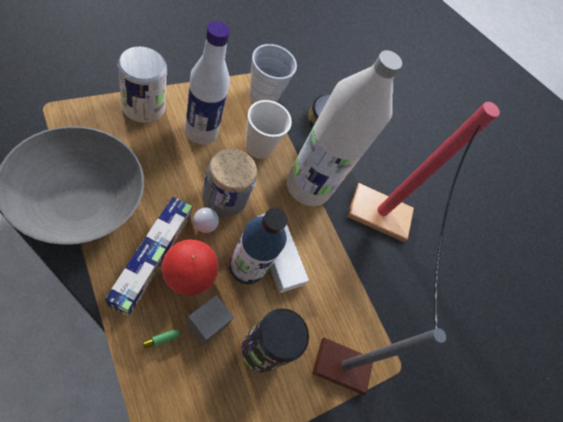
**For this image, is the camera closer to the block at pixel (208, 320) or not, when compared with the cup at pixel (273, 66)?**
yes

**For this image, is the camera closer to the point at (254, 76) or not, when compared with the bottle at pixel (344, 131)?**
no

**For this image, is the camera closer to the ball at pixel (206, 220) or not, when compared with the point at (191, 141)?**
yes

